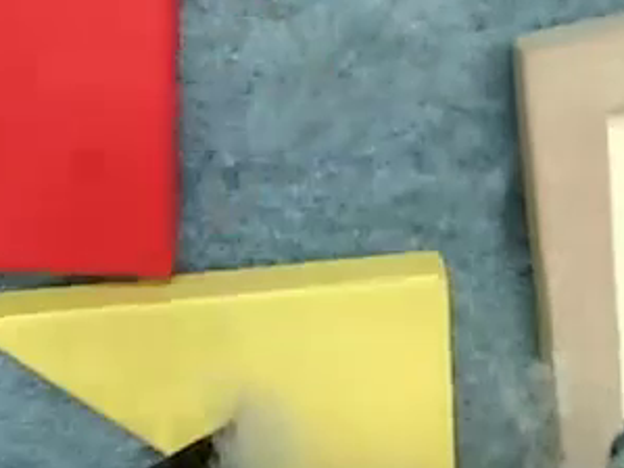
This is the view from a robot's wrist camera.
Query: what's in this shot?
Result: A close-up of a red block, a yellow angular block and part of a beige object on a mottled blue-grey surface.
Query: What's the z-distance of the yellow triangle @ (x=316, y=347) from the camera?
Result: 13.2 centimeters
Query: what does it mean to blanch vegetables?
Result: Boil briefly, then chill in ice water.
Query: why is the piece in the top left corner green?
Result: It's red, not green.
